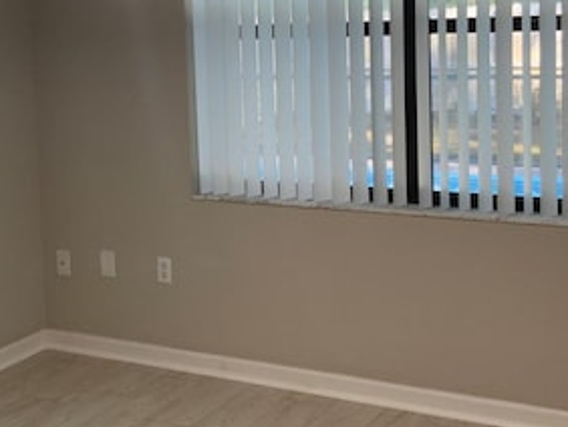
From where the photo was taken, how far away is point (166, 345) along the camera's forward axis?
4.54 m

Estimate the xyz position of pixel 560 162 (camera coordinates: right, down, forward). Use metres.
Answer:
(0.98, -0.19, 3.69)

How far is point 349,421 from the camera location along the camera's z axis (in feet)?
12.9

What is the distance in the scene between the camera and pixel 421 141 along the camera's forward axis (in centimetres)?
391

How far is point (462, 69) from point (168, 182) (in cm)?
138

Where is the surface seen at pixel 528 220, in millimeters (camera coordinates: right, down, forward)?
(877, 18, 3751)

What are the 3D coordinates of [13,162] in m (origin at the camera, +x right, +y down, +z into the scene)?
(-1.24, -0.23, 4.48)

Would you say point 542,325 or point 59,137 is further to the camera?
point 59,137

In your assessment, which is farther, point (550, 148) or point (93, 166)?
point (93, 166)

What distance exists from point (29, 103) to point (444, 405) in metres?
2.24

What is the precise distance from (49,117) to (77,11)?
1.74ft

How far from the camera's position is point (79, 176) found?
4.56 meters

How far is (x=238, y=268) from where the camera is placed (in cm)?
431

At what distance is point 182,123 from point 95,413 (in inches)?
49.4

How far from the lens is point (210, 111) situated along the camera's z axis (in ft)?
14.0

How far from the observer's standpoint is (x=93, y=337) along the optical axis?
15.4 feet

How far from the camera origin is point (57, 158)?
4.59m

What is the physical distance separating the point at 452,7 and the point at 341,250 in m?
1.06

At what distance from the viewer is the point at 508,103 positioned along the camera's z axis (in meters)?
3.70

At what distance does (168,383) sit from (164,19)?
61.8 inches

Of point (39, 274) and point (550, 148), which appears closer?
point (550, 148)
